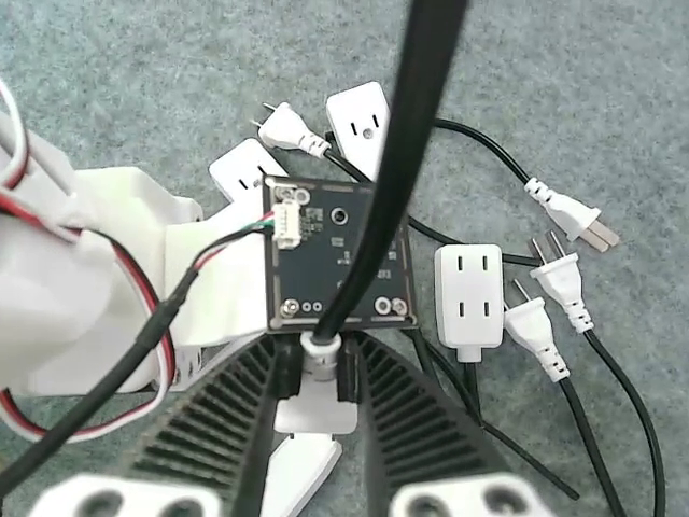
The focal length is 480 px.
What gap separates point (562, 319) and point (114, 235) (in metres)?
0.213

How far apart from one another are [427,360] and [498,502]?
6.39 inches

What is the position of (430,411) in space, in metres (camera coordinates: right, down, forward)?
(0.015, 0.030, 0.096)

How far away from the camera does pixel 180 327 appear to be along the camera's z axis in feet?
0.465

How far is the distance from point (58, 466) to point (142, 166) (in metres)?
0.154

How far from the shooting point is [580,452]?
0.234 metres

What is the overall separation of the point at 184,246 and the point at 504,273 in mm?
172

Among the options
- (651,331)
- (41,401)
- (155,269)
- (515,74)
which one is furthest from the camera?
(515,74)

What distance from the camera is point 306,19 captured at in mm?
299

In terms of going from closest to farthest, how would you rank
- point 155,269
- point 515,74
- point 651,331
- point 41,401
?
point 155,269 → point 41,401 → point 651,331 → point 515,74

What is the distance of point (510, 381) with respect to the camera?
0.242m

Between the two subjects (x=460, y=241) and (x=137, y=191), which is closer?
(x=137, y=191)

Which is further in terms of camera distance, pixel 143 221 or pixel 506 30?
pixel 506 30

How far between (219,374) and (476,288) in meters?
0.156

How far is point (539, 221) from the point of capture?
267mm

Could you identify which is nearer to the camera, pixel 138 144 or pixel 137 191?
pixel 137 191

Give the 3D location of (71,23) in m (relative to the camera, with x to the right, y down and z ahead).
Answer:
(-0.170, -0.141, 0.290)

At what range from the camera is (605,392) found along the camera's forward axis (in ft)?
0.796

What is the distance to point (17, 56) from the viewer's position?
0.283 meters

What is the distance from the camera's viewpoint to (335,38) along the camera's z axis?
0.972ft

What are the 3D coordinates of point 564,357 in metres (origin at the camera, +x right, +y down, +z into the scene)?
(0.106, 0.050, 0.247)

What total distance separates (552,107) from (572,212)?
0.254 ft

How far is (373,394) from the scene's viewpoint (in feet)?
0.335
